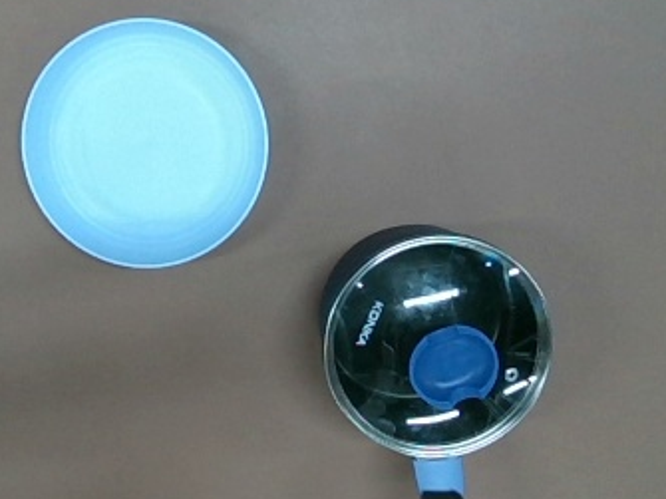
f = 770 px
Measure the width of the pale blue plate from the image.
I'd put it at 20 cm.
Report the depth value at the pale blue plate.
It's about 64 cm away.
